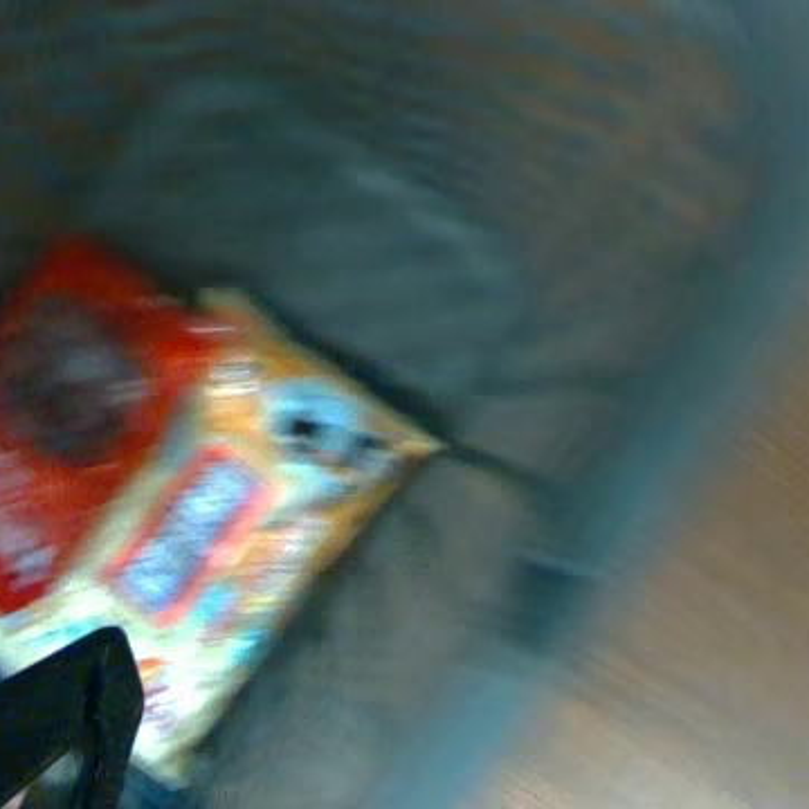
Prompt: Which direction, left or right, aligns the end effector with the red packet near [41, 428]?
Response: Left

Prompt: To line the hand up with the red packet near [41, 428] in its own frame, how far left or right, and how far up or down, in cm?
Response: Left: 21.7 centimetres, down: 8.7 centimetres

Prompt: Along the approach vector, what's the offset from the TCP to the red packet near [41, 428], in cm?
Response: Approximately 23.0 centimetres

